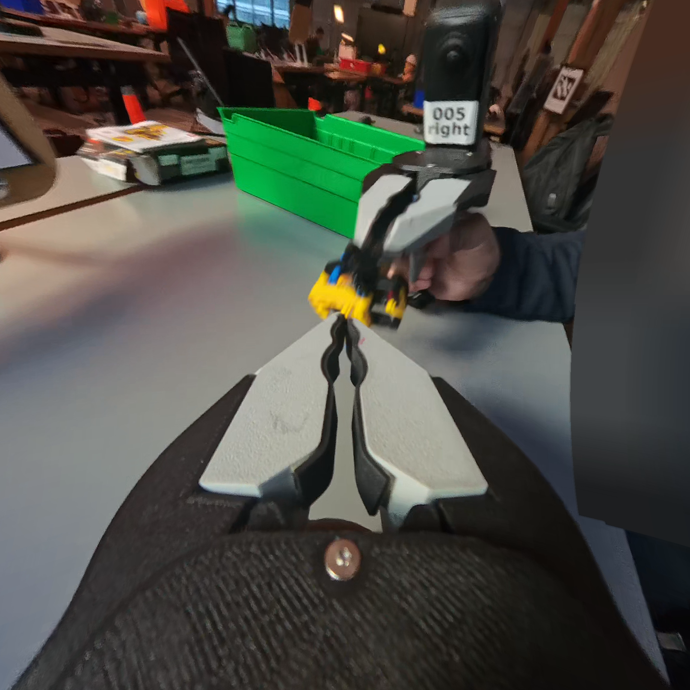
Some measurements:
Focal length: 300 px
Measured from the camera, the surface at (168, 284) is 28.9 cm away.
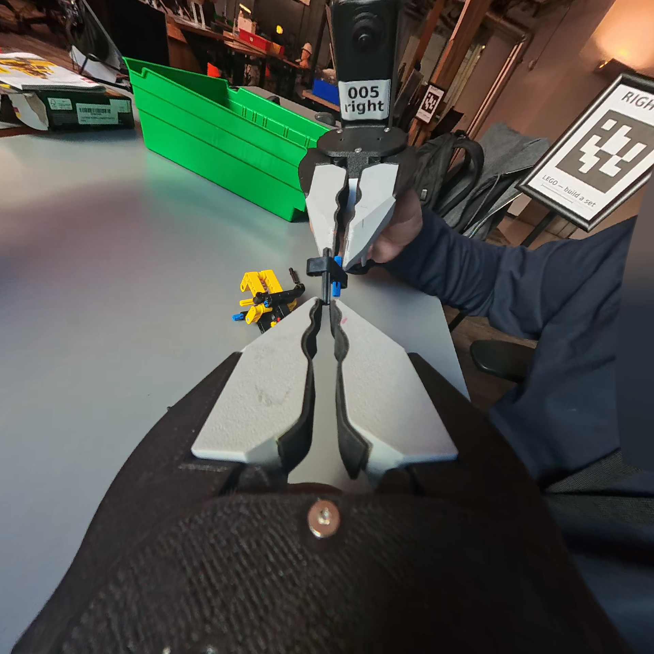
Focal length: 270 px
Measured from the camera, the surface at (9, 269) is 20.3 cm away.
